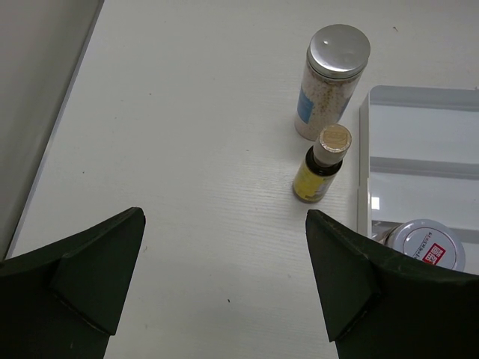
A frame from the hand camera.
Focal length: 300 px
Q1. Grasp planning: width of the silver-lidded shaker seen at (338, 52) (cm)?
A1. Close to 5.6 cm.

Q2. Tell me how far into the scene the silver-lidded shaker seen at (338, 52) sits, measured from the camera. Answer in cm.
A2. Maybe 27.6 cm.

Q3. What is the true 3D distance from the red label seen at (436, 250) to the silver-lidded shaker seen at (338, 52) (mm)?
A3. Around 202 mm, point to point.

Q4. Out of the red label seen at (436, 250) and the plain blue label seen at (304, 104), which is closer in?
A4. Pretty sure it's the red label.

